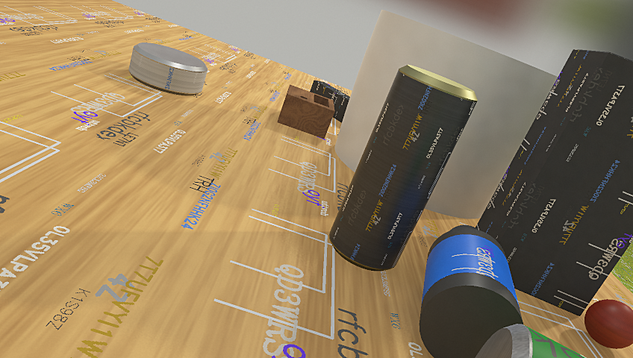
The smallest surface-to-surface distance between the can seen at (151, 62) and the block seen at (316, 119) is 3.8 in.
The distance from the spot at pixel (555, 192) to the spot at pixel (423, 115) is 5.7 in.
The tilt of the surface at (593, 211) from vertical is 0 degrees.
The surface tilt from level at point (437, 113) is 90 degrees.
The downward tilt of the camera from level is 20 degrees.
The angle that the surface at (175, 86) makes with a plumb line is 0 degrees.
